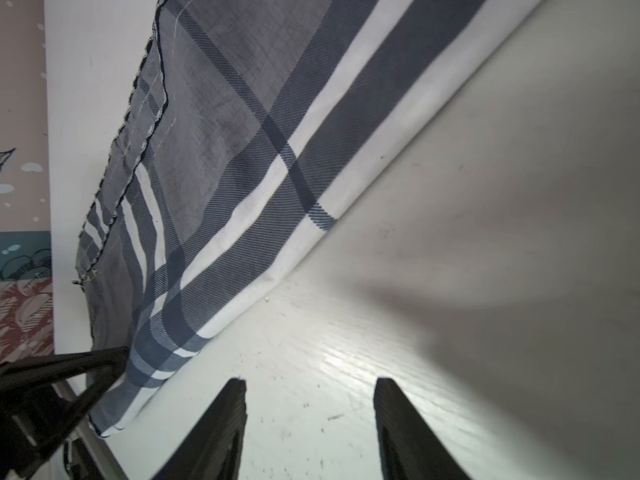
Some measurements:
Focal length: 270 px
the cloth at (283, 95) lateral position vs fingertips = left: 1.1 cm
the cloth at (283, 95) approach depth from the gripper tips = 8.6 cm
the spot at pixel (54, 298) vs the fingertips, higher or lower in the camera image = higher
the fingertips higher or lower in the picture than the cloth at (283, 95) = lower
